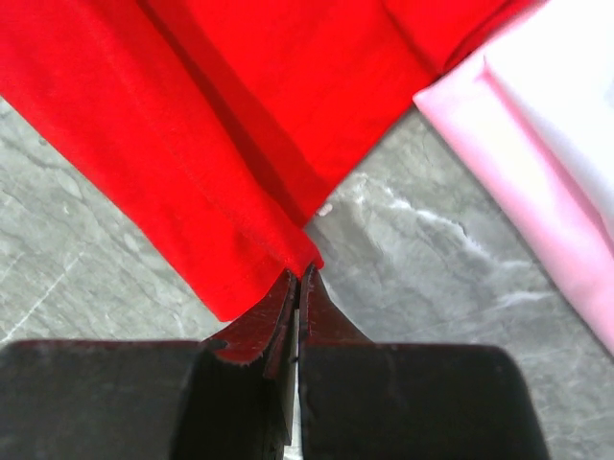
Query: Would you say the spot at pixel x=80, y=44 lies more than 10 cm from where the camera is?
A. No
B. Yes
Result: B. Yes
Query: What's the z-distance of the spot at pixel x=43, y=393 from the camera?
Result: 3.1 cm
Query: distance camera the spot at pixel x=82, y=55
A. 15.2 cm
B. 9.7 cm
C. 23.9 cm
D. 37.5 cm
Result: A. 15.2 cm
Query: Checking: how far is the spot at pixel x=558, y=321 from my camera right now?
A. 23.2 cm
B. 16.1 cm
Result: B. 16.1 cm
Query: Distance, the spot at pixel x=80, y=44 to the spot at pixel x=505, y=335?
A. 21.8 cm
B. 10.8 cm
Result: A. 21.8 cm
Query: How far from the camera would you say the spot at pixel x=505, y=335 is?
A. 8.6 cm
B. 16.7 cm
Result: B. 16.7 cm
